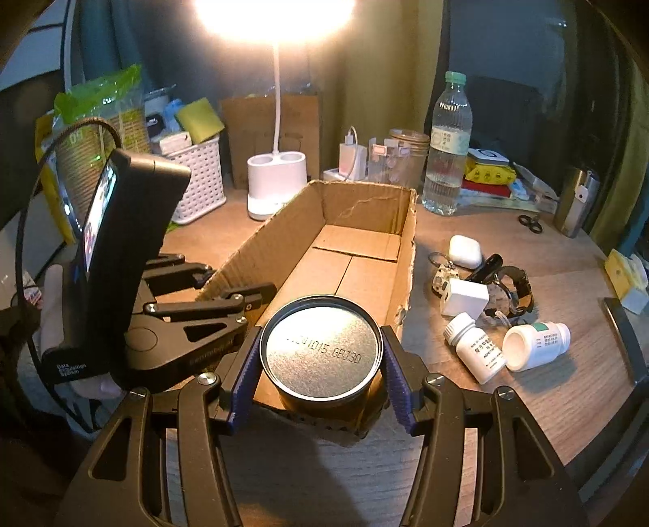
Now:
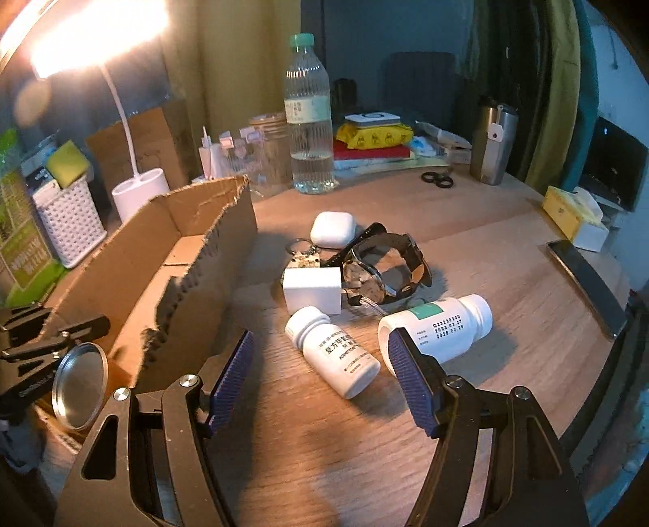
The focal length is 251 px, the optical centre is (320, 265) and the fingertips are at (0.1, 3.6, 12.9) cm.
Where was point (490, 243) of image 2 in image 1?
[566, 288]
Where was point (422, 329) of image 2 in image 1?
[538, 338]
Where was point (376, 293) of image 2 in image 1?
[503, 309]
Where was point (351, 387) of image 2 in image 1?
[488, 377]
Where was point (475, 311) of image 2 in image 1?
[562, 334]
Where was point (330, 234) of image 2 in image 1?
[465, 255]
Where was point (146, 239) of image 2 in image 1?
[303, 220]
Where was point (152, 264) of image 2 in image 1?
[303, 243]
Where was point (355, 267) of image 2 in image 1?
[494, 287]
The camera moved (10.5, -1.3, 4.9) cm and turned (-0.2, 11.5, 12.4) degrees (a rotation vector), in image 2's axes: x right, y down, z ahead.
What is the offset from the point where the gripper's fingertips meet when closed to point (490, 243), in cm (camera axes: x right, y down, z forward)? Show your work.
Same point in image 1: (566, 288)
Lens distortion: too large to triangulate
Estimated depth ~ 25.5 cm
Right of the camera ~ 20.7 cm
Down from the camera ~ -2.7 cm
From the fingertips = (right, down, depth) - fingertips = (20.7, -2.7, 25.5) - (0.1, 3.6, 12.9) = (20.6, -6.3, 12.6) cm
Between the fingers? no
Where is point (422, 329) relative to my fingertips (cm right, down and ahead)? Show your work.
Same point in image 1: (538, 338)
Lens distortion: too large to triangulate
Estimated depth ~ 13.3 cm
Right of the camera ~ 5.9 cm
Down from the camera ~ 3.7 cm
From the fingertips = (right, down, depth) - fingertips = (5.9, 3.7, 13.3) - (0.1, 3.6, 12.9) = (5.8, 0.1, 0.4) cm
Between the fingers? no
